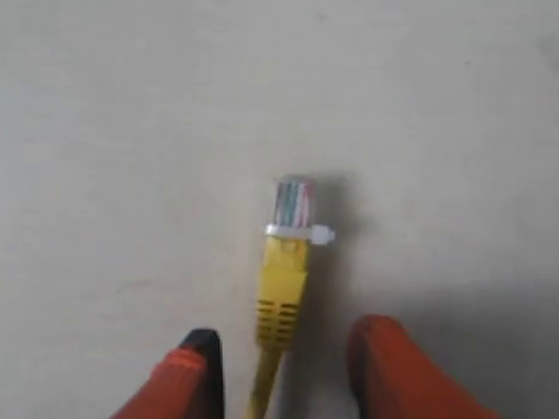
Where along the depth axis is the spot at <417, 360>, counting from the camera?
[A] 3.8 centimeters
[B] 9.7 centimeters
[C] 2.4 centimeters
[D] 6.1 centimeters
B
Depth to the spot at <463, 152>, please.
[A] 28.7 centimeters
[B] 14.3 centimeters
B
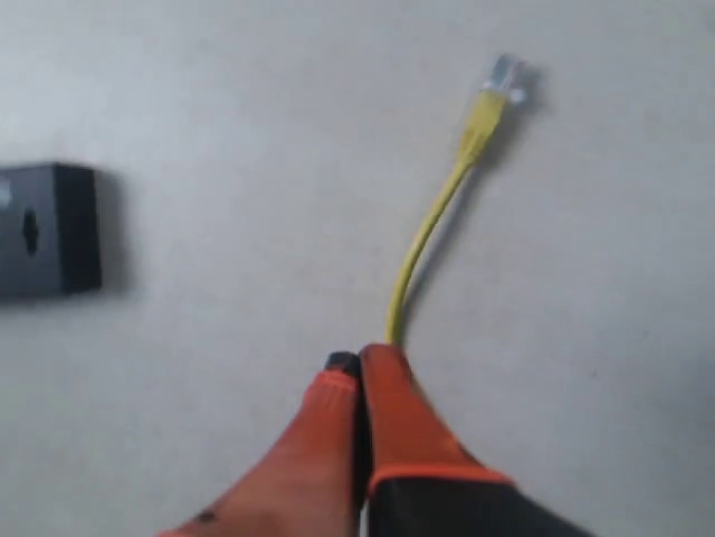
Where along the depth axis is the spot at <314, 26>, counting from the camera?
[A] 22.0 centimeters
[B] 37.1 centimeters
A
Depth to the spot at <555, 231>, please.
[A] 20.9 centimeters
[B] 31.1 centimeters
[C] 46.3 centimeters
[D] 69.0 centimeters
A
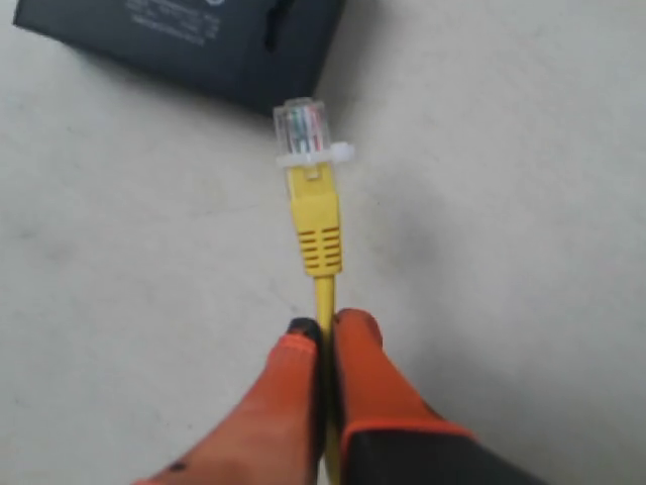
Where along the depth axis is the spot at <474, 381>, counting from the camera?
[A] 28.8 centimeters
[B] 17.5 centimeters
B
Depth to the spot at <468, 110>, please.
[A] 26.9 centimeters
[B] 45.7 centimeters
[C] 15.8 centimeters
C
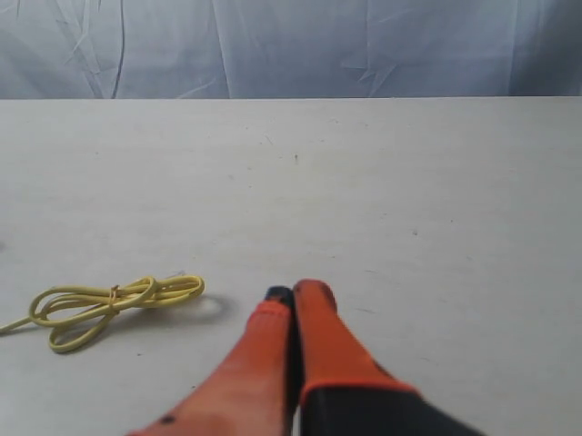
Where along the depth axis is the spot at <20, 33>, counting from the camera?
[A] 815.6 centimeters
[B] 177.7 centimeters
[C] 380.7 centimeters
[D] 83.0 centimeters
D
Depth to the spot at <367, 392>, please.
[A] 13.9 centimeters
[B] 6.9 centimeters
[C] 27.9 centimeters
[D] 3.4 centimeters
B
